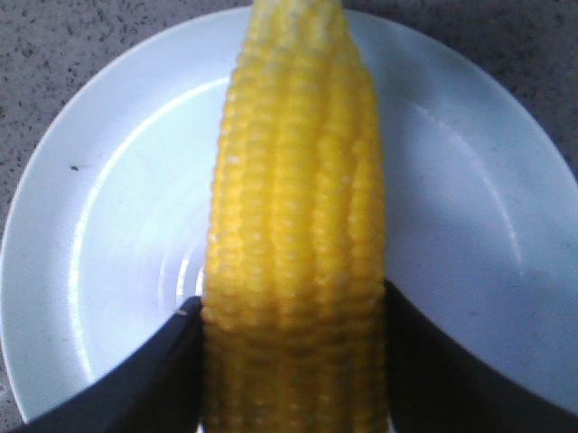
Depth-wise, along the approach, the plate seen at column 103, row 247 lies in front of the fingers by 47 mm.
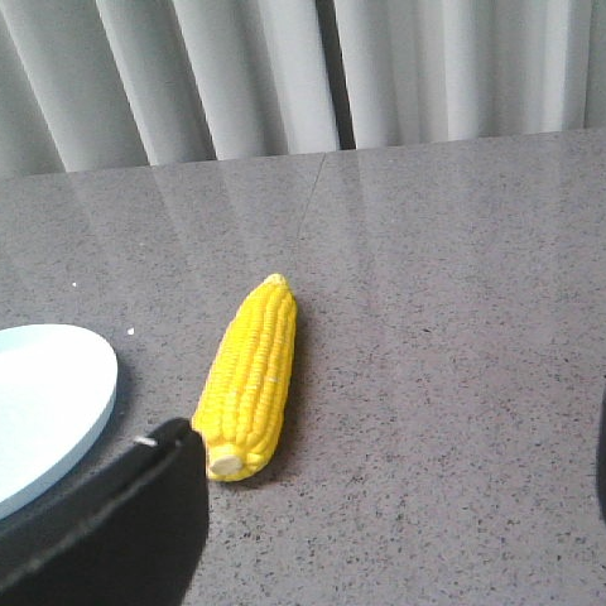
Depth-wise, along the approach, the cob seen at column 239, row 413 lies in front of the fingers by 196 mm.
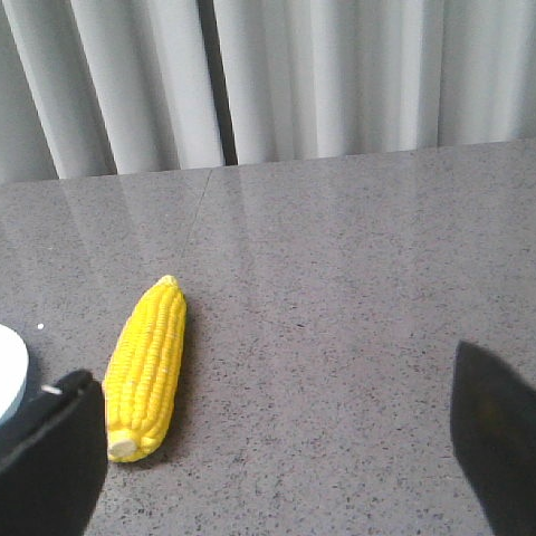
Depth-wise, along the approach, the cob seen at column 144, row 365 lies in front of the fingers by 217 mm.
